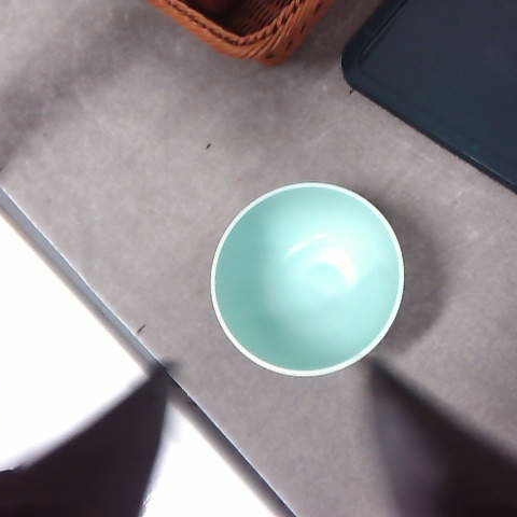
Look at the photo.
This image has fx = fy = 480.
The gap between the jaw tips and the basket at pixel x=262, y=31 is about 281 mm.
The left-right offset of the teal bowl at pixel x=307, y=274 with respect to the end effector is 28 mm to the right.
Moving straight along its axis, the tool tip reaches the level of the teal bowl after 214 mm.
